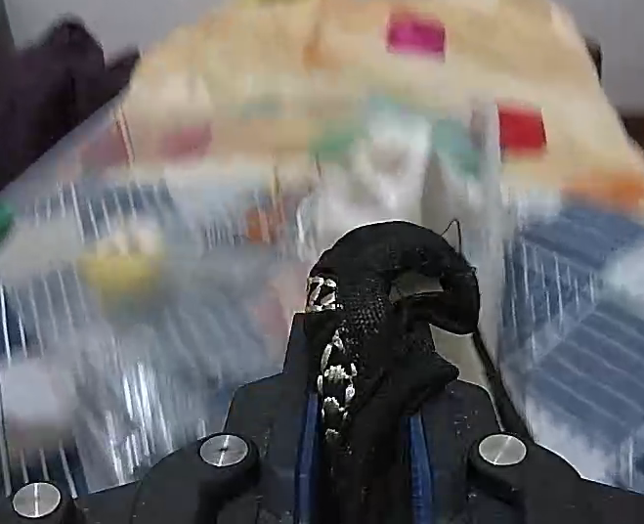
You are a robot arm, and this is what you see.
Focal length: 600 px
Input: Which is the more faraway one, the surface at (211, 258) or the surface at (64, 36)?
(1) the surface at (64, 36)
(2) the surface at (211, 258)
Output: (1)
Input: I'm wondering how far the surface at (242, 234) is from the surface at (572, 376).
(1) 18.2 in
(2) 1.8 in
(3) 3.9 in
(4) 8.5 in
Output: (4)
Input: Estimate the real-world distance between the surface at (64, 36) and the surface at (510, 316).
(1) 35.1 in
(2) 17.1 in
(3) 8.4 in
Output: (1)
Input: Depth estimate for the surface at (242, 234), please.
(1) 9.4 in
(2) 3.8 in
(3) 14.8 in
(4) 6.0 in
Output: (3)
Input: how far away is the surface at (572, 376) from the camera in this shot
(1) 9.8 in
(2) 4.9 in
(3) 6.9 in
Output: (1)
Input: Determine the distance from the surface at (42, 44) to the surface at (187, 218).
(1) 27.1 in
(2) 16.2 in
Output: (1)
